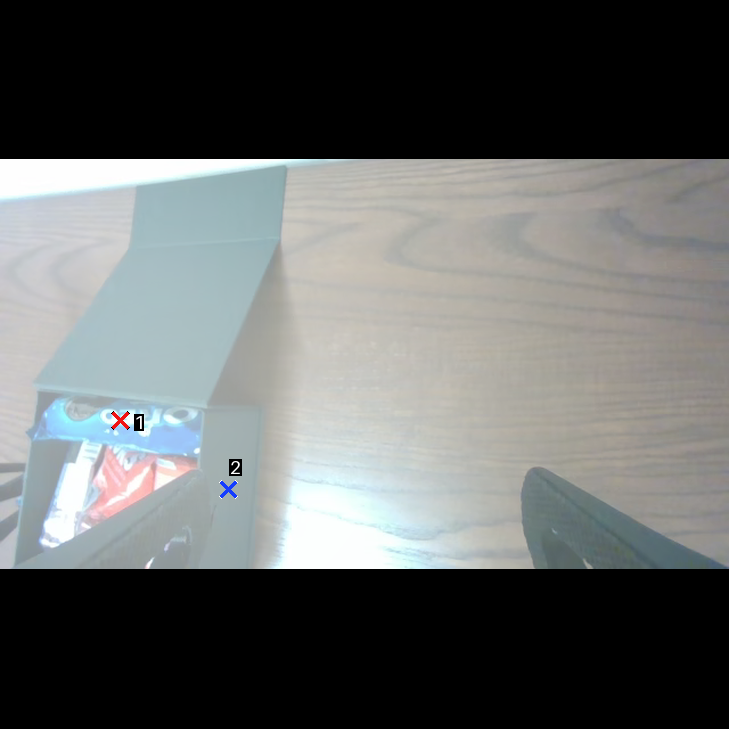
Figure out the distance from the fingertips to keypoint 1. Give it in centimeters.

30.7 centimeters.

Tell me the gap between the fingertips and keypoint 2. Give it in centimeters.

25.5 centimeters.

